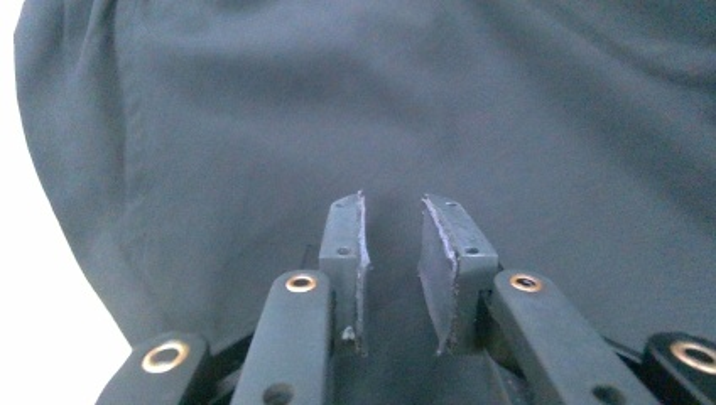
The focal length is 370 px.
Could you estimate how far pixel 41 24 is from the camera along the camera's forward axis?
168 mm

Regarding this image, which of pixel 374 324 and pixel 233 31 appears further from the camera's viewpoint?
pixel 233 31

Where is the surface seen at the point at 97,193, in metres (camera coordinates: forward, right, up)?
(0.126, -0.091, 0.003)

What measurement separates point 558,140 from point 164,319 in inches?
6.77

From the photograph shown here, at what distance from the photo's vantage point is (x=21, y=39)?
164 mm

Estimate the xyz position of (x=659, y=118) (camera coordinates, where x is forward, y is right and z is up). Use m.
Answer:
(0.169, 0.140, 0.039)

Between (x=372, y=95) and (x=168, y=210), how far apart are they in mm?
97

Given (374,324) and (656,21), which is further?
(656,21)

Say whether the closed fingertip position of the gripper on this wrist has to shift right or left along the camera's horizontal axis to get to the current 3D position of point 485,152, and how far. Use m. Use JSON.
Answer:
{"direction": "right", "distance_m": 0.047}

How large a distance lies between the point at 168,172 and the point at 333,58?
88mm

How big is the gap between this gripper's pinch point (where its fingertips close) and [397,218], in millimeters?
22

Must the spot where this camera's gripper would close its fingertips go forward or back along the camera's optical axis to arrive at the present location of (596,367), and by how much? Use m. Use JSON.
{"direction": "back", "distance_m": 0.063}

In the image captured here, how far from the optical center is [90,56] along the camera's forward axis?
0.165 m

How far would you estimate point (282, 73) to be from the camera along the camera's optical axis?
16.5 centimetres

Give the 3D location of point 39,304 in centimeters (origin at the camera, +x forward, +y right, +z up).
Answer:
(11.8, -10.3, -3.3)

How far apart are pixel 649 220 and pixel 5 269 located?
238 mm

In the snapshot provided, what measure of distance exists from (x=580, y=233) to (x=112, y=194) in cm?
17.5

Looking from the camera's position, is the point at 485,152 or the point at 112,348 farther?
the point at 485,152

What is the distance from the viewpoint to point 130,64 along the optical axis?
165 mm

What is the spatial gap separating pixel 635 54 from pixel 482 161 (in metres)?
0.106

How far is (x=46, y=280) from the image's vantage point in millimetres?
121

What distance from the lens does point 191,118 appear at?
0.497ft

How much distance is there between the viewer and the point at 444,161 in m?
0.157

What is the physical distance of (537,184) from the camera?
0.519ft

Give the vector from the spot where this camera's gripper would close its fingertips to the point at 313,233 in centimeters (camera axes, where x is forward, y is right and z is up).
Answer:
(1.1, -2.5, -0.3)
